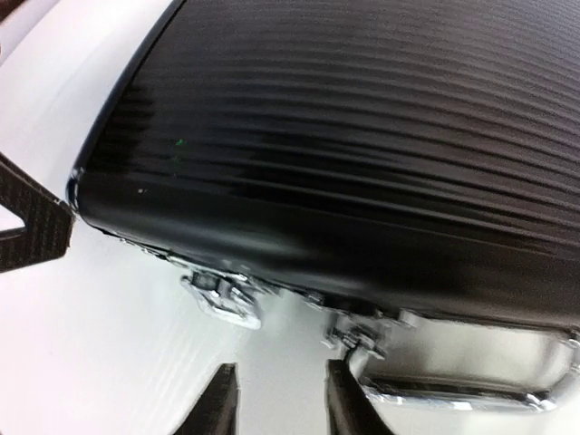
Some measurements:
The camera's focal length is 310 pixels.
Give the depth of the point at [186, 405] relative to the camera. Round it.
It's 0.12 metres away.
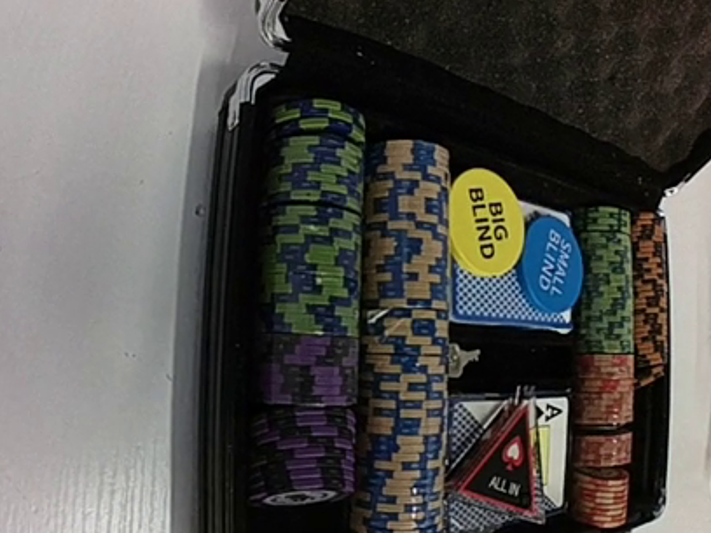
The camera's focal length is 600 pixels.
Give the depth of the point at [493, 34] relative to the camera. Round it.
It's 0.24 metres away.
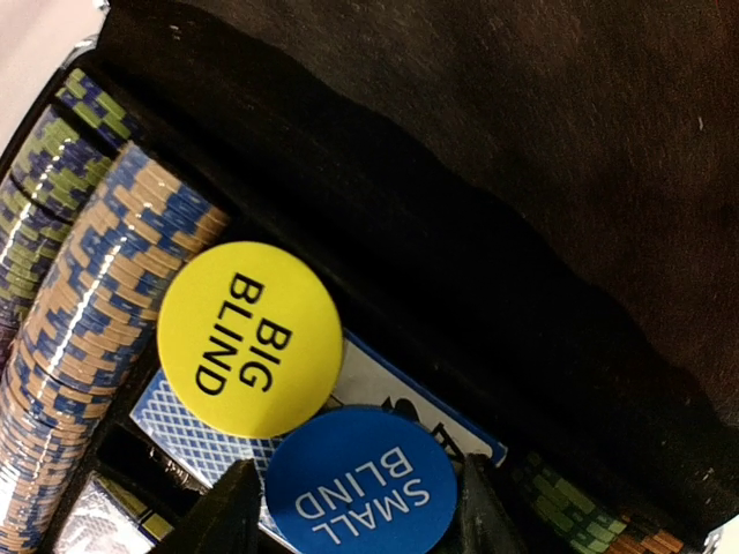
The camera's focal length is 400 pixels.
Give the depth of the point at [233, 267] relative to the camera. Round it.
It's 0.10 metres away.
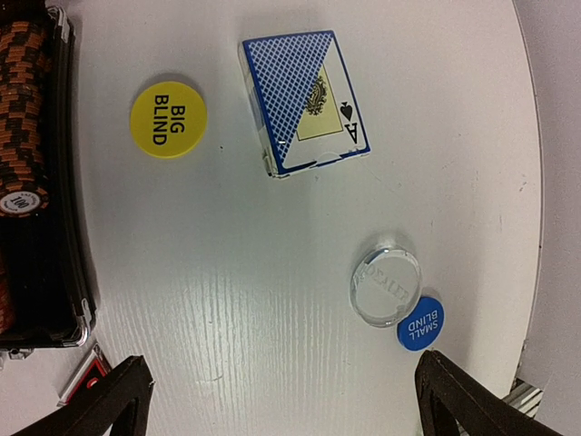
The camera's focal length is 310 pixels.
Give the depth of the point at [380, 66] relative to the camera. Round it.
It's 0.22 metres away.
